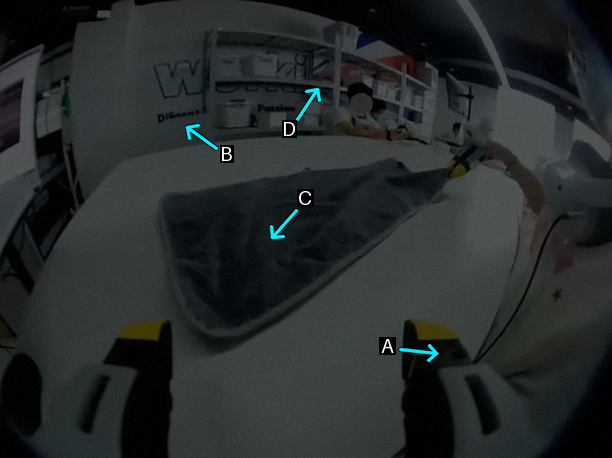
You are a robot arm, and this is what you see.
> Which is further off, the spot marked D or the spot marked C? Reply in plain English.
In terms of distance to the camera, between the spot marked D and the spot marked C the larger belongs to the spot marked D.
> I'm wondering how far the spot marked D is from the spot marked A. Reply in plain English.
The spot marked A and the spot marked D sit about 3.55 m from each other.
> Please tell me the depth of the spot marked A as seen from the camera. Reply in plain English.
The estimated depth of the spot marked A from the camera is 0.07 m.
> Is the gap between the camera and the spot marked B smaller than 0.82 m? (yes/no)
No
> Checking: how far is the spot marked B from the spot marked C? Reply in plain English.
Measured in 3D, the distance from the spot marked B to the spot marked C is 2.47 m.
